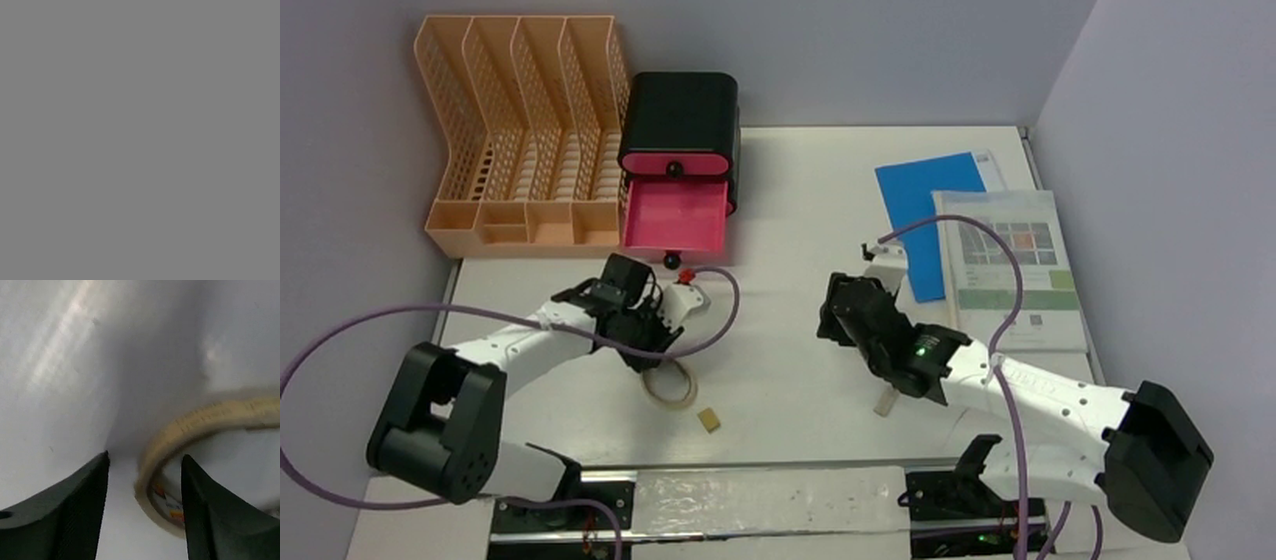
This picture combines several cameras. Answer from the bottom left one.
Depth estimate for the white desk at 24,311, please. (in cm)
12.3 centimeters.
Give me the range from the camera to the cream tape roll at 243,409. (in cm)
12.6 centimeters.
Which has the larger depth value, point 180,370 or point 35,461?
Point 35,461.
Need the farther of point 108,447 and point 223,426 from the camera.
Point 108,447.
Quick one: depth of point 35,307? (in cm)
12.2 centimeters.
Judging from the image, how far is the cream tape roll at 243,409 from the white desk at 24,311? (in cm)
9.7 centimeters.
